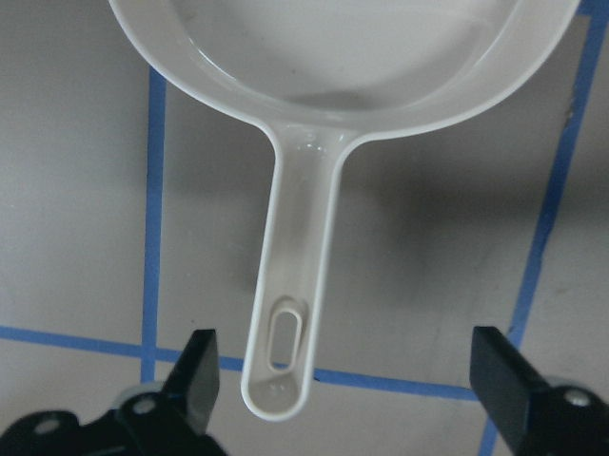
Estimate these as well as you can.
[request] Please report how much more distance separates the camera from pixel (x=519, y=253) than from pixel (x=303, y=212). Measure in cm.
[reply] 6.4 cm.
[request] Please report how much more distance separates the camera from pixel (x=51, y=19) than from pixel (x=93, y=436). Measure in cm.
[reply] 15.2 cm.
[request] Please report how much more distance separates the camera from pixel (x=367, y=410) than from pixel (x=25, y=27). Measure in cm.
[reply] 5.2 cm.
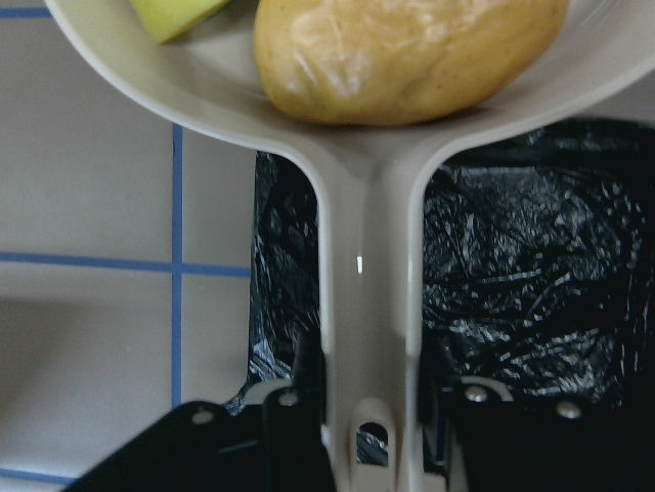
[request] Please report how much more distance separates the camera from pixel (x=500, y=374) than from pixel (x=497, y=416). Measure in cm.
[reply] 26.2 cm.
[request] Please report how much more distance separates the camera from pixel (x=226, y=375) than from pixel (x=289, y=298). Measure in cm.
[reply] 8.7 cm.
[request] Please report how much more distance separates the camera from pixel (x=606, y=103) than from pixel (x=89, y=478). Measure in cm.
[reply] 30.1 cm.
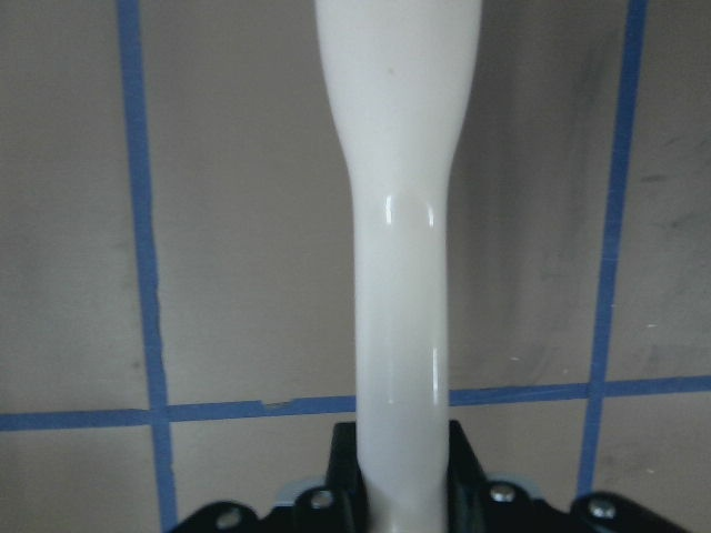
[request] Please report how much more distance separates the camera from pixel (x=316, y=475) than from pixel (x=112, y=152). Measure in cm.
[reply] 4.9 cm.
